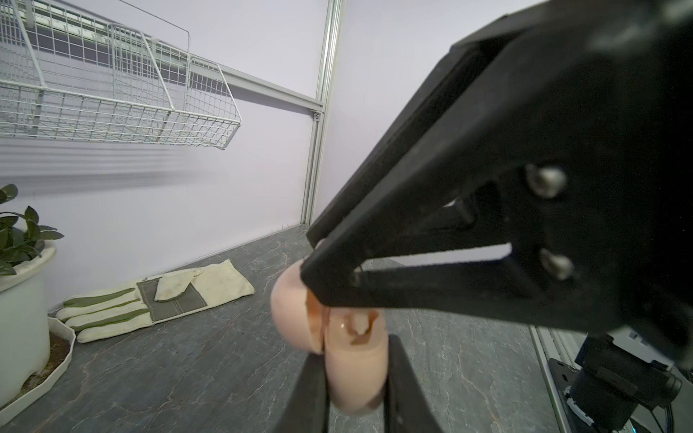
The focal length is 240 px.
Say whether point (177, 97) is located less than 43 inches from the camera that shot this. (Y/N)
Y
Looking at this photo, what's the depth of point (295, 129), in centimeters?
77.8 centimeters
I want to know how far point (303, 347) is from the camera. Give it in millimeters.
73 millimeters
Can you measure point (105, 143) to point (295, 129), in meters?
0.462 meters
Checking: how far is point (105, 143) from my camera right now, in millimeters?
401 millimeters
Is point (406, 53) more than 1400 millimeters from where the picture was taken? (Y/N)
N
